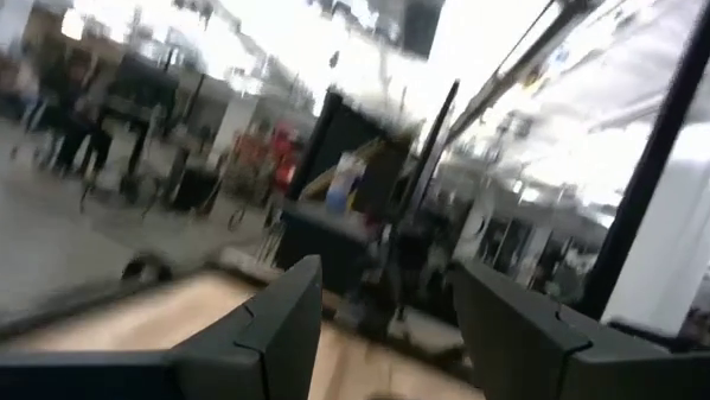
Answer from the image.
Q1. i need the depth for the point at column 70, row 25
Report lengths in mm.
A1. Roughly 3583 millimetres.

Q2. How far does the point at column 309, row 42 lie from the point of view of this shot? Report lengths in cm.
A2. Roughly 394.4 centimetres.

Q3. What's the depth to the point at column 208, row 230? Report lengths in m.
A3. Somewhere near 3.367 metres.

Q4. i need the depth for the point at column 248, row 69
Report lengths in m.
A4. Close to 3.961 metres.

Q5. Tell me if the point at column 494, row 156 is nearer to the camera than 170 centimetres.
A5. No.

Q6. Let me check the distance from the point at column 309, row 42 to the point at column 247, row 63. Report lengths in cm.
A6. Around 68.2 centimetres, point to point.

